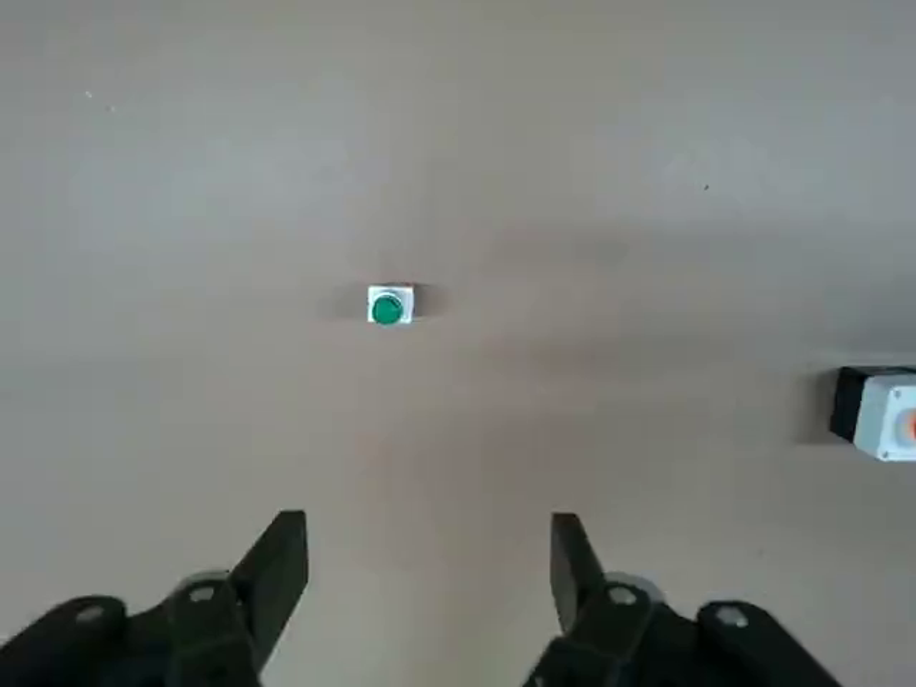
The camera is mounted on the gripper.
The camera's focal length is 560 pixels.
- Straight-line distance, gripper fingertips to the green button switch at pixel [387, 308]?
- 30.4 centimeters
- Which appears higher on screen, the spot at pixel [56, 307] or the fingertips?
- the spot at pixel [56, 307]
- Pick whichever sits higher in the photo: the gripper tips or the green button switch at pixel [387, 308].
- the green button switch at pixel [387, 308]
